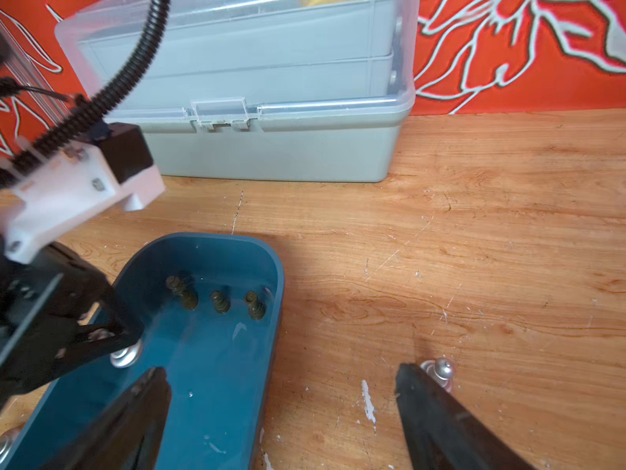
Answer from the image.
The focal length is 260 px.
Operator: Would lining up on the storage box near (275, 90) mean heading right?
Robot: no
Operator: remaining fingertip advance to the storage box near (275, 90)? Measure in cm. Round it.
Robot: 27
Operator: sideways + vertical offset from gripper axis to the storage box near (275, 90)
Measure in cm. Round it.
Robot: left by 1, then up by 9
